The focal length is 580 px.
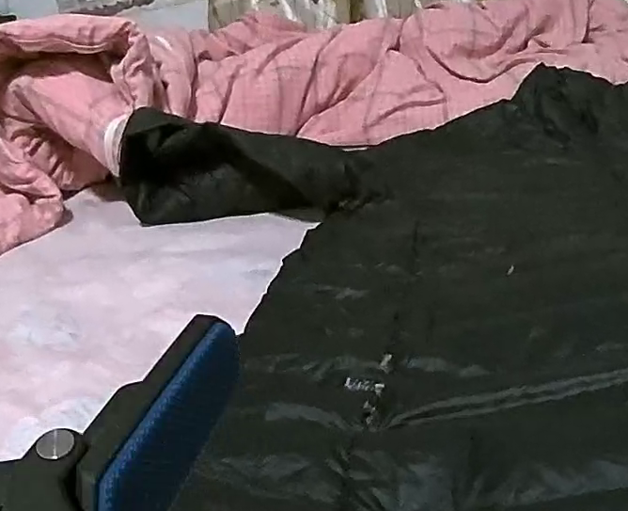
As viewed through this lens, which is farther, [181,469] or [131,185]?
[131,185]

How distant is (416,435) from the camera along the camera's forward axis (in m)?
0.223

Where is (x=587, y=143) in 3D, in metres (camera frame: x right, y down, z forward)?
(0.311, -0.125, 0.600)

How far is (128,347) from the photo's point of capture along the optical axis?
1.238ft

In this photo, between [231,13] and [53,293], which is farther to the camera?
[231,13]

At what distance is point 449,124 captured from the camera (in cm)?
69.4

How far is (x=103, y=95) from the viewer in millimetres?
659

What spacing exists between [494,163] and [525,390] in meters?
0.409

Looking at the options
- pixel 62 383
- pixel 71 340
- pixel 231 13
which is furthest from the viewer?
pixel 231 13

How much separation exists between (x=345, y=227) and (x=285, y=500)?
318 millimetres

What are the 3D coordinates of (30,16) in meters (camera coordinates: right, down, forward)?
(-0.966, -0.689, 1.600)

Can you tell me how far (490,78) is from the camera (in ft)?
2.708

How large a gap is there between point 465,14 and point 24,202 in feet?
2.496

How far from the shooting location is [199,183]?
1.938ft

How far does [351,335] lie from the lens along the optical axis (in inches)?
12.65

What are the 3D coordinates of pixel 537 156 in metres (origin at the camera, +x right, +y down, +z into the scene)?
(0.239, -0.105, 0.582)

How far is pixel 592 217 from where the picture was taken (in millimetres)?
398

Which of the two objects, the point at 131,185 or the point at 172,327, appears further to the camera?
the point at 131,185

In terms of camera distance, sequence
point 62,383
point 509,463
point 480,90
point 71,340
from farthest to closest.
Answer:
point 480,90 → point 71,340 → point 62,383 → point 509,463

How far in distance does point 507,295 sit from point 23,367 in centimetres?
31.8

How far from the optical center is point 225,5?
4.481 ft

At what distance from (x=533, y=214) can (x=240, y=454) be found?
1.023 ft

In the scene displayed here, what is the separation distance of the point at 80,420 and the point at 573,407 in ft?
0.823
